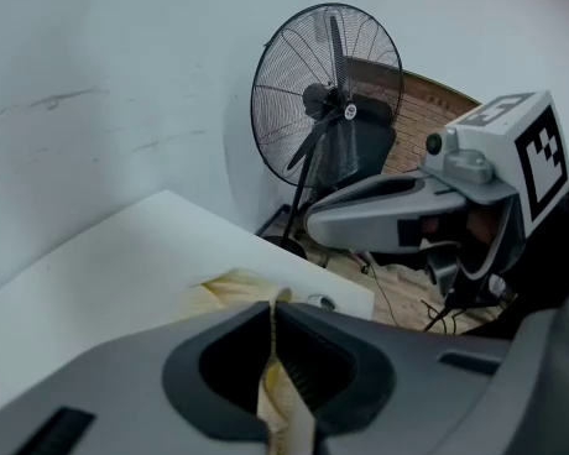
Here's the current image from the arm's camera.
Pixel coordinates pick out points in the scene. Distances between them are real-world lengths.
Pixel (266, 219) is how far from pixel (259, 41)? About 1168 mm.
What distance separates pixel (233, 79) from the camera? About 535 mm.
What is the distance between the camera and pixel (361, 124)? About 727 mm.
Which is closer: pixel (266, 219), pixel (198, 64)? Pixel (198, 64).
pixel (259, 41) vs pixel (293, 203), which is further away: Pixel (293, 203).
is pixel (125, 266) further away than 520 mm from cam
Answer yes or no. No.
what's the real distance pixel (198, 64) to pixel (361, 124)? About 677 mm.
